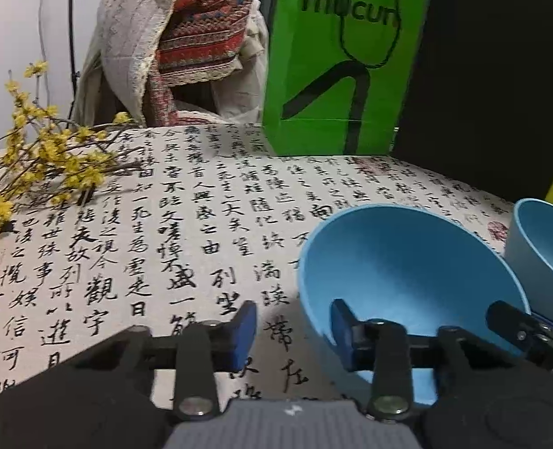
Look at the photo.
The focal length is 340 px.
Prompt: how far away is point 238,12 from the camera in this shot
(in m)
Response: Maybe 0.794m.

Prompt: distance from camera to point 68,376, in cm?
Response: It's roughly 6.1cm from the lens.

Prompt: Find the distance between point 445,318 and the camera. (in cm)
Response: It's about 21.7cm away.

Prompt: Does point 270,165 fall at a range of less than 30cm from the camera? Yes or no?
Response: no

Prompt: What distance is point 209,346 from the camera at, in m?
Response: It's 0.086m away.

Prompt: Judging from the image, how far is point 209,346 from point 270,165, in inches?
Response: Just about 13.7in.

